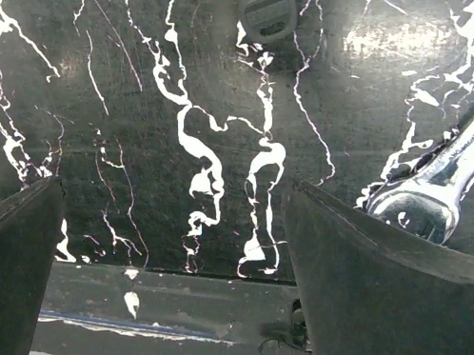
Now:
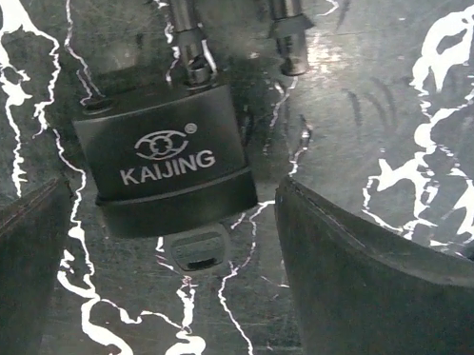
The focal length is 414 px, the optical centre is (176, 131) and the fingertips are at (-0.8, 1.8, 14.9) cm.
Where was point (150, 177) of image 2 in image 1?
out of view
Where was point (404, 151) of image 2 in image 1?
out of view
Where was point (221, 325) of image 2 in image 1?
[299, 127]
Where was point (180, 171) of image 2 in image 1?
out of view
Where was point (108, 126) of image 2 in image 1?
out of view
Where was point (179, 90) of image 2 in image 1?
out of view
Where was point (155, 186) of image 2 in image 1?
out of view
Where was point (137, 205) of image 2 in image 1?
out of view
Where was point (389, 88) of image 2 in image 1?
out of view
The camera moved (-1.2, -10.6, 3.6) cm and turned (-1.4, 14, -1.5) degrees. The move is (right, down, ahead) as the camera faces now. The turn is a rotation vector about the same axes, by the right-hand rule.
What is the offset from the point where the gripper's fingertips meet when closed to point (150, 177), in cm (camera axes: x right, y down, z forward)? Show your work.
Match in image 1: out of view, so can't triangulate
Depth by eye ≈ 13.8 cm
Right of the camera = (x - centre x) · depth / focal length = (150 - 176) · 13.8 / 414 = -0.9 cm
Down from the camera = (y - centre y) · depth / focal length = (177 - 131) · 13.8 / 414 = 1.5 cm
Offset = (right, down, depth) - fingertips = (-0.9, 1.5, 13.8) - (-0.8, 1.8, 14.9) = (-0.1, -0.3, -1.1) cm
Would closing now pinch that exact spot? maybe
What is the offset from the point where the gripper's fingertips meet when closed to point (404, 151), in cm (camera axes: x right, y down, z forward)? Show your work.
Match in image 1: out of view, so can't triangulate
Depth by eye ≈ 15.9 cm
Right of the camera = (x - centre x) · depth / focal length = (404 - 176) · 15.9 / 414 = 8.8 cm
Down from the camera = (y - centre y) · depth / focal length = (151 - 131) · 15.9 / 414 = 0.8 cm
Offset = (right, down, depth) - fingertips = (8.8, 0.8, 15.9) - (-0.8, 1.8, 14.9) = (9.6, -1.0, 1.0) cm
Would closing now pinch that exact spot? no
